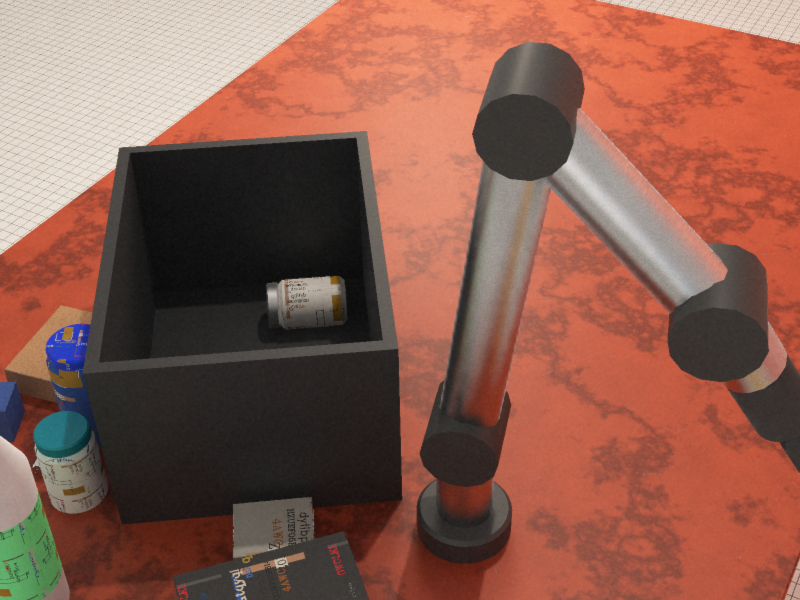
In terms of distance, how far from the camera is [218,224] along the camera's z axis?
58.57 inches

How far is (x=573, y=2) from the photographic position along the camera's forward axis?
2.19 meters

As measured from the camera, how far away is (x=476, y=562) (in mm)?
1201

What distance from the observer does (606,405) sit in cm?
137.7

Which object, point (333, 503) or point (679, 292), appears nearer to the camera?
point (679, 292)

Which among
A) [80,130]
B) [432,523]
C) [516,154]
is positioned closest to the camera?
[516,154]

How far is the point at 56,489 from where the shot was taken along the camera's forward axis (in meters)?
1.24

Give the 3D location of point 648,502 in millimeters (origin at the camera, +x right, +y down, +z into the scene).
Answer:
(267, 217, 1263)

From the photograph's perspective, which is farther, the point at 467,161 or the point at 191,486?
the point at 467,161

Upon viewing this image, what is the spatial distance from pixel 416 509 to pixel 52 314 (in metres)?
0.59

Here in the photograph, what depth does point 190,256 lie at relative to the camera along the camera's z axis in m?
1.51

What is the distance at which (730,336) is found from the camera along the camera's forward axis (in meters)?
0.90

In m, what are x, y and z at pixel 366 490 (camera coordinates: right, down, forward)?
(-0.036, 0.203, 1.256)

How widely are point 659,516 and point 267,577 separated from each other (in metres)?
0.42

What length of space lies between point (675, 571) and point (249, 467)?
44.7 cm

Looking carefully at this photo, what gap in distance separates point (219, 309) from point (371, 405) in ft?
1.35

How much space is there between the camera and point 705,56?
6.633 ft
